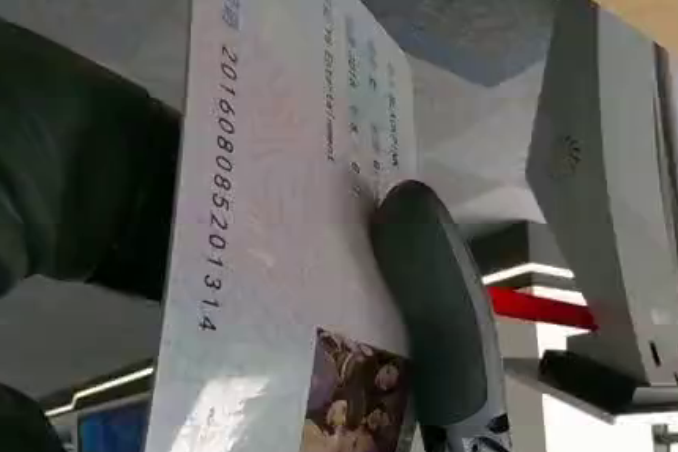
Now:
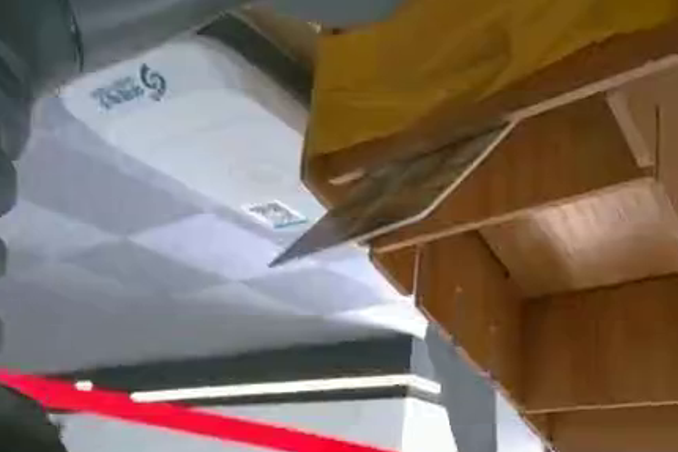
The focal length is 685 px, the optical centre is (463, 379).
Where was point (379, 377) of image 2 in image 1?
[500, 272]
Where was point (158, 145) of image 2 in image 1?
out of view
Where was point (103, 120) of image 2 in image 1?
out of view
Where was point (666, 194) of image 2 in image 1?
out of view
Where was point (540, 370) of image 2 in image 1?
out of view
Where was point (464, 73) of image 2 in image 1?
out of view
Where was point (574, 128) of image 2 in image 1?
out of view
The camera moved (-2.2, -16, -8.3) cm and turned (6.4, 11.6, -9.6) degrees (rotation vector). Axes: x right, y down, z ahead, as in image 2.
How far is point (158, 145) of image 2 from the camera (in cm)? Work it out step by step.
Same point in image 1: out of view, so can't triangulate
Estimated depth ≈ 27.2 cm
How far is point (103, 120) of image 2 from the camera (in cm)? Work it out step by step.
Same point in image 1: out of view, so can't triangulate
Estimated depth ≈ 25.7 cm
